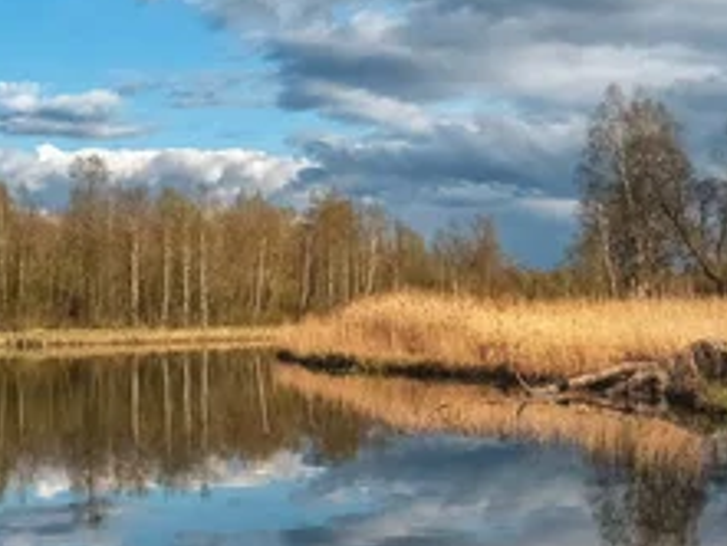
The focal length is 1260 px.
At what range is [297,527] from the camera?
11.6 metres

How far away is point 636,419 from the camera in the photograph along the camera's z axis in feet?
63.6

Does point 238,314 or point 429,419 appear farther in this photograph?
point 238,314

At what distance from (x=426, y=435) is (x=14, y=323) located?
41.8 metres

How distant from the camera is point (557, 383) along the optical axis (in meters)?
24.0

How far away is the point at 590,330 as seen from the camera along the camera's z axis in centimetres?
2489

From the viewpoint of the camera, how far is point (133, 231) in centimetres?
6173

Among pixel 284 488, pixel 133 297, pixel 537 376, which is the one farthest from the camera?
pixel 133 297

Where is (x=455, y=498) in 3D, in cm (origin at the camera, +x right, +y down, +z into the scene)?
(92, 229, 1301)

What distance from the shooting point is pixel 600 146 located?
154 ft

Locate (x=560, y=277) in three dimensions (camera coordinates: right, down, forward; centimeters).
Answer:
(772, 18, 5062)

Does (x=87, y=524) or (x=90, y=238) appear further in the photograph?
(x=90, y=238)

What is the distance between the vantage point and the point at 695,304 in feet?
85.7

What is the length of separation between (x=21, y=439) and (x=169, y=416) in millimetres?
4331

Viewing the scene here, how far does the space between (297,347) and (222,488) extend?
23.5 m

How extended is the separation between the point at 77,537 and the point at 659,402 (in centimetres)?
1243

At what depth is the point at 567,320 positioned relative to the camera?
2598 cm

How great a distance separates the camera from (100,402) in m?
25.5

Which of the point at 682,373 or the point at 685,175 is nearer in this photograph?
the point at 682,373

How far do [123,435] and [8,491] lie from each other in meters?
5.59

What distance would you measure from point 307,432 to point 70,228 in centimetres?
4489

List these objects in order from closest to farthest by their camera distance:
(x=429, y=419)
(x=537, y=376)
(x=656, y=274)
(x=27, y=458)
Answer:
(x=27, y=458) < (x=429, y=419) < (x=537, y=376) < (x=656, y=274)

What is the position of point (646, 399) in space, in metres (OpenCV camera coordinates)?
(4.67, 2.10, 21.51)
